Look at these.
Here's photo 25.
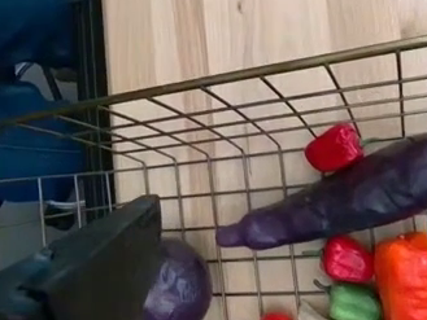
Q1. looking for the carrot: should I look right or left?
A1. Right

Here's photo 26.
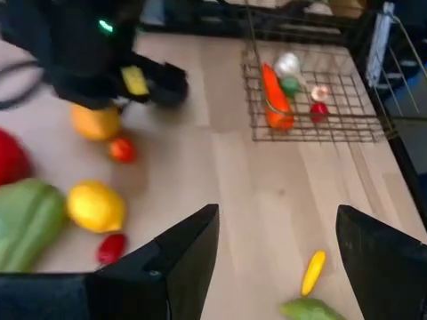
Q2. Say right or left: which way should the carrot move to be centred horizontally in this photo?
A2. Left

